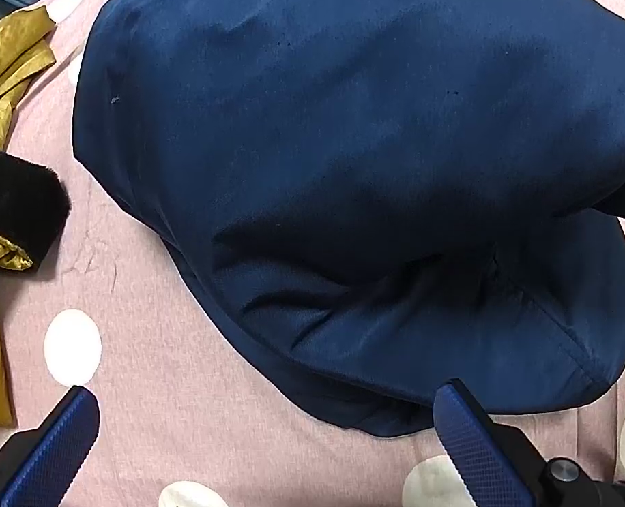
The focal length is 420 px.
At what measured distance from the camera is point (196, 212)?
167mm

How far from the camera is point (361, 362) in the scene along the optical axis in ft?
0.60

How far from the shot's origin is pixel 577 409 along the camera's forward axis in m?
0.25

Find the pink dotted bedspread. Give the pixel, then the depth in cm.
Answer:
(160, 351), 29.7 cm

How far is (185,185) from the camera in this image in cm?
16.7

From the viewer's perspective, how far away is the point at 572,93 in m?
0.09

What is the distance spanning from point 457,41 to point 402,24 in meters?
0.02

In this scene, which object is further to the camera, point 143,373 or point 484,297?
point 143,373

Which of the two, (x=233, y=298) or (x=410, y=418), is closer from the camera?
(x=233, y=298)

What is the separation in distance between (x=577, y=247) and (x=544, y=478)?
7.29 inches

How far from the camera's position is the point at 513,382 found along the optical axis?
0.19 meters

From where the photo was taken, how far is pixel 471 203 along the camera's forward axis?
0.404 feet

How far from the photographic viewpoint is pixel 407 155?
0.12 metres

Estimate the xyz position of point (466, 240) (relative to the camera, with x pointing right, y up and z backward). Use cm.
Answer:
(5.4, 0.5, -13.8)

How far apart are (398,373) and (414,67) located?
0.430ft

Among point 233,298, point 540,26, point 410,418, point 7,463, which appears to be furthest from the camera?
point 410,418

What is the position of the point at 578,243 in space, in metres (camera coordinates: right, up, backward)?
(0.157, 0.007, -0.209)

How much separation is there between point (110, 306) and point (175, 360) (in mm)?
74
